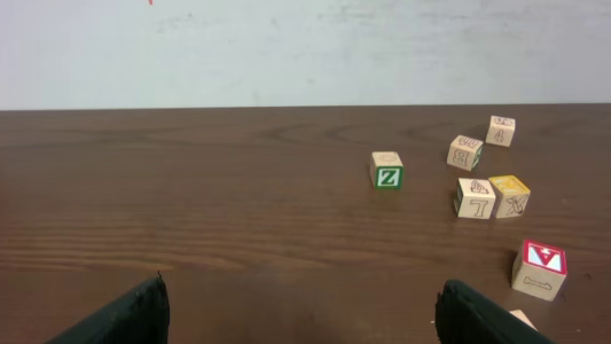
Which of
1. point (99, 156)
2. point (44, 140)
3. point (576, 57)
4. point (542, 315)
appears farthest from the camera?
point (576, 57)

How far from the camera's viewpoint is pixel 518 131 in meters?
0.530

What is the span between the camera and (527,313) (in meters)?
0.282

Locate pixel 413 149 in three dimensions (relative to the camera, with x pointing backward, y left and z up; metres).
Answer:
(-0.487, -0.141, 0.029)

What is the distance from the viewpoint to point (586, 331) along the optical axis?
269 millimetres

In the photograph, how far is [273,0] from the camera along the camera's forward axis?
52.2 centimetres

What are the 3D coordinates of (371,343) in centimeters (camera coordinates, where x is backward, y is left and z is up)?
(-26.2, -4.7, -12.0)

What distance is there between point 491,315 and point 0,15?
705 millimetres

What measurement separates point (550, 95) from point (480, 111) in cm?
12.9

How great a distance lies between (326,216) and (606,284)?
0.795ft

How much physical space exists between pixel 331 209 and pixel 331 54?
0.281m

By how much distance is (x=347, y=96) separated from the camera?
0.599 metres

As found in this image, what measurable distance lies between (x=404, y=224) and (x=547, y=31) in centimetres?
41.7

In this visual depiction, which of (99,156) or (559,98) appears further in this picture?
(559,98)

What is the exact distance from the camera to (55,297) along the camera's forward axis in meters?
0.292

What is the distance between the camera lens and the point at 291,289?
11.84 inches

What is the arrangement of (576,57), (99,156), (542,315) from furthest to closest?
(576,57) > (99,156) > (542,315)

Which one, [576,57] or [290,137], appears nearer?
[290,137]

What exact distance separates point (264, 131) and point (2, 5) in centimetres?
41.3

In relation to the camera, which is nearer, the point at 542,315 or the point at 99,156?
the point at 542,315

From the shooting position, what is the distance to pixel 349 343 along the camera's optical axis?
262 mm

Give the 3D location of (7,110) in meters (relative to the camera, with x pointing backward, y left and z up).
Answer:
(-0.599, 0.488, 0.100)

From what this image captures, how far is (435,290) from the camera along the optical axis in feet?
0.983
